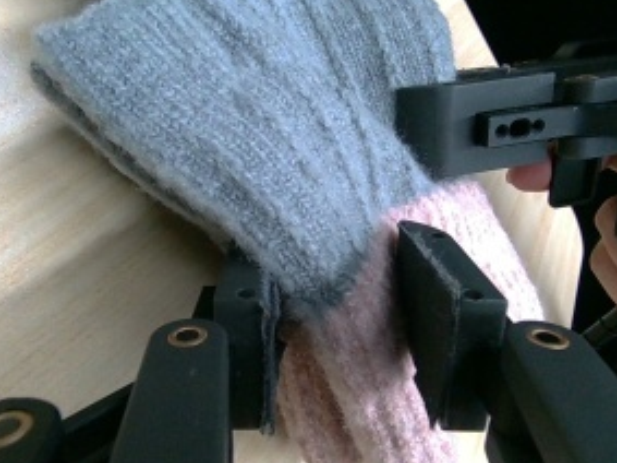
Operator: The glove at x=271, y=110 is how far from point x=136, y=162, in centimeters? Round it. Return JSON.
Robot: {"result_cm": 3}
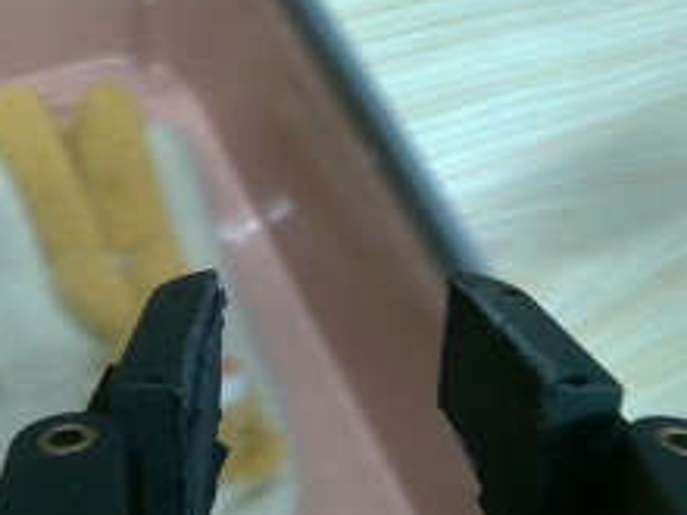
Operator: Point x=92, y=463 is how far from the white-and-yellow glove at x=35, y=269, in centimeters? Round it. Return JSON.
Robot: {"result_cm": 13}
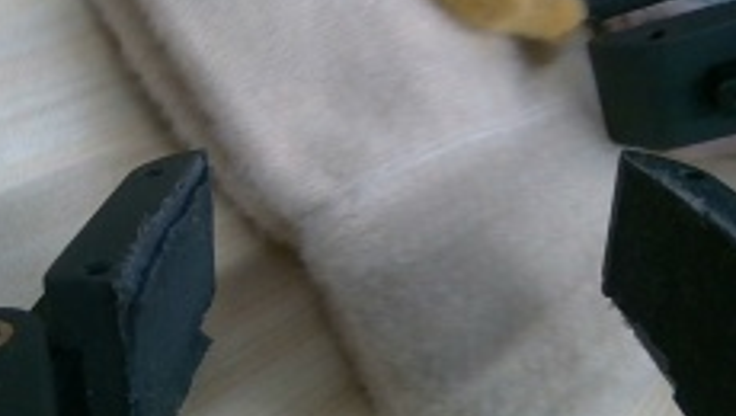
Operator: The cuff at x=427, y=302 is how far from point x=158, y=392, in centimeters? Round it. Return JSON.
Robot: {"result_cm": 5}
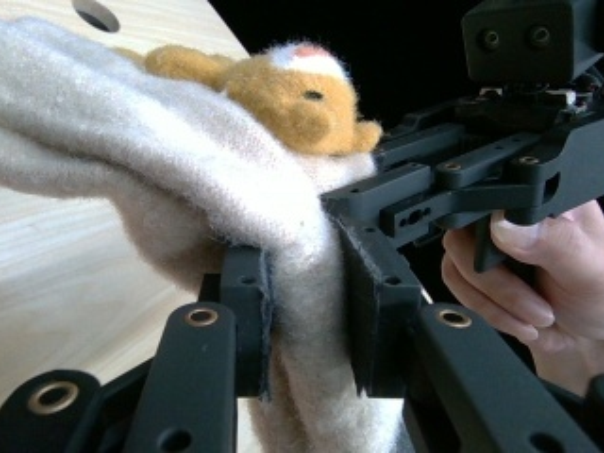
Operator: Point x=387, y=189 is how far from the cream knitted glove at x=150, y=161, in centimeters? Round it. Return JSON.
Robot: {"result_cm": 7}
